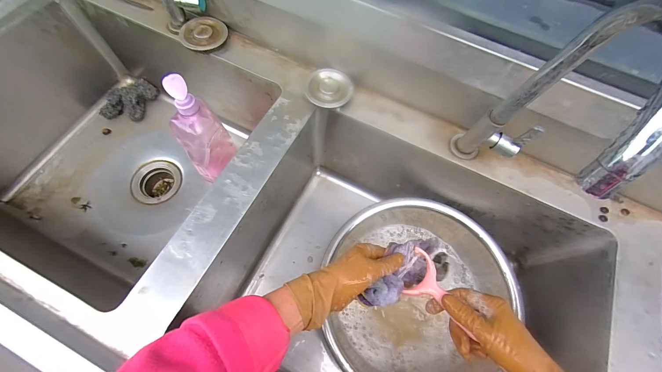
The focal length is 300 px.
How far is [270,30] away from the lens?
53.0 cm

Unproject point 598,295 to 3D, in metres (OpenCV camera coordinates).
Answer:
(0.385, 0.157, 0.427)

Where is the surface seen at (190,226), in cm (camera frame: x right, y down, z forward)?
(-19.4, 5.6, 41.1)

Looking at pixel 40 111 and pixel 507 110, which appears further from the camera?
pixel 40 111

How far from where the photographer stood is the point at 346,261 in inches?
14.20

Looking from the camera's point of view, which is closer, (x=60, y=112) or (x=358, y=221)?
(x=358, y=221)

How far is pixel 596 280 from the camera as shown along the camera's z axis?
1.459 feet

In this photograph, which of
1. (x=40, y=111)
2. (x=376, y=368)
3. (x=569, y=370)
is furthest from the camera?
(x=40, y=111)

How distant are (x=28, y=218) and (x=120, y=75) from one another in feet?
1.306

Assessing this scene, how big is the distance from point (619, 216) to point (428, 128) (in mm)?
313

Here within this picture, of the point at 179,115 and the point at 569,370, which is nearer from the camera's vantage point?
the point at 569,370

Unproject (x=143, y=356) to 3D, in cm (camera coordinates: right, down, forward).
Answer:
(-14.9, 13.6, 23.5)

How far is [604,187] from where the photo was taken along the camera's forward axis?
0.193m

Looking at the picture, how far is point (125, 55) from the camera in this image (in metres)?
0.745

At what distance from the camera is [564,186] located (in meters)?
0.468

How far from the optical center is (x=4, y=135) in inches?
23.42

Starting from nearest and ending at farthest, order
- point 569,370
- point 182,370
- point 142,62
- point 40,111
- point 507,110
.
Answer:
1. point 182,370
2. point 507,110
3. point 569,370
4. point 40,111
5. point 142,62

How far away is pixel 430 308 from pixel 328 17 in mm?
445

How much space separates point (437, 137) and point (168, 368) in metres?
0.455

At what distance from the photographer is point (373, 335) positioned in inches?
21.88

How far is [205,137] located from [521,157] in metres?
0.555

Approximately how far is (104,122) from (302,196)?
53.2cm

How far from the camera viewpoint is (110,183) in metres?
0.718
